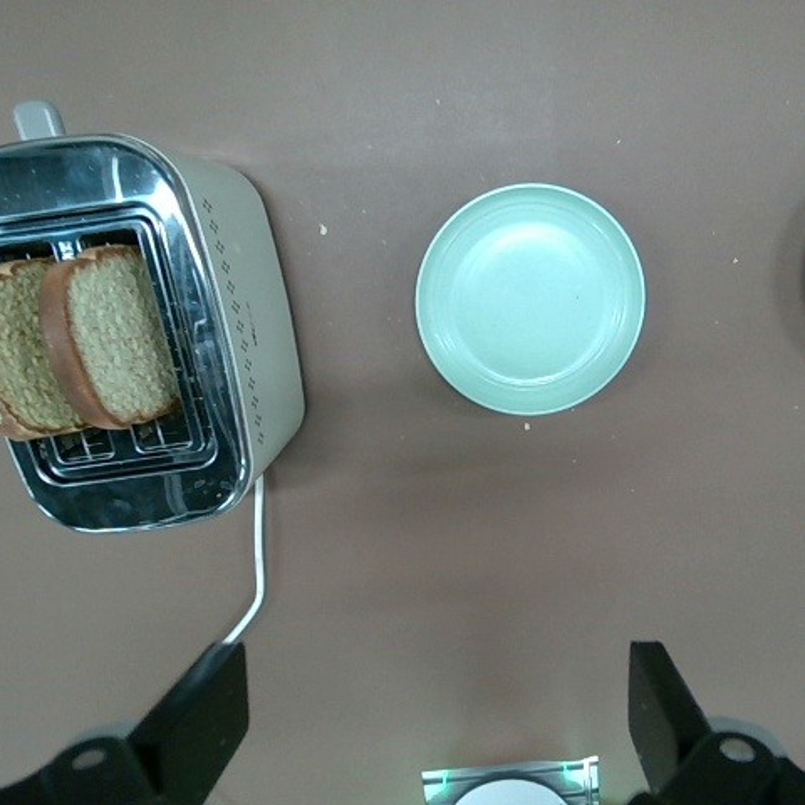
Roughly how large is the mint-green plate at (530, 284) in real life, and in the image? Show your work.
Real span: about 19.9 cm
Opposite edges: (530, 185), (530, 415)
Span in the image = 415 - 185 = 230 px
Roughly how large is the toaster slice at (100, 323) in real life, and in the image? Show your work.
Real span: about 10.3 cm
Opposite edges: (82, 252), (128, 426)
Span in the image = sqrt((128 - 82)^2 + (426 - 252)^2) = 180 px
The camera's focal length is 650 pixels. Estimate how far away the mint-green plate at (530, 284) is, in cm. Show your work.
Depth = focal length * real span / span in the image = 650 * 19.9 / 230 = 56.2 cm
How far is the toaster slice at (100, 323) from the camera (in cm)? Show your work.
Depth = focal length * real span / span in the image = 650 * 10.3 / 180 = 37.2 cm
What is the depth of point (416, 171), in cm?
55.3
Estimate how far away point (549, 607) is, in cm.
66.8
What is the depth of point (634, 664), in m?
0.150
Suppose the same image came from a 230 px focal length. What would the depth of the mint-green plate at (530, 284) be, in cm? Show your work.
Depth = focal length * real span / span in the image = 230 * 19.9 / 230 = 19.9 cm
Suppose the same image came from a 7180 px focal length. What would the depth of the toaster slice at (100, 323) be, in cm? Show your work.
Depth = focal length * real span / span in the image = 7180 * 10.3 / 180 = 410.9 cm
